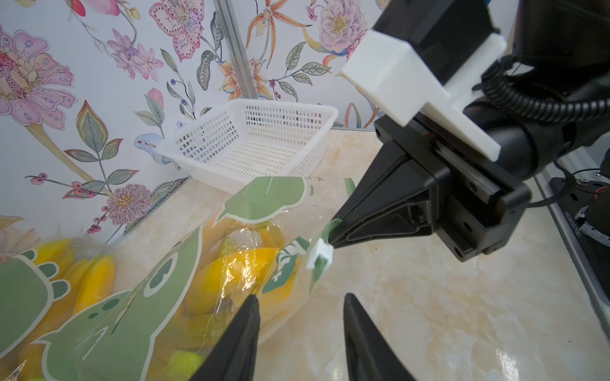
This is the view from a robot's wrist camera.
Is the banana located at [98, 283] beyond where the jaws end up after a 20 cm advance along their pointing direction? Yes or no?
no
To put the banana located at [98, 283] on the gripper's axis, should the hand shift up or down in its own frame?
down
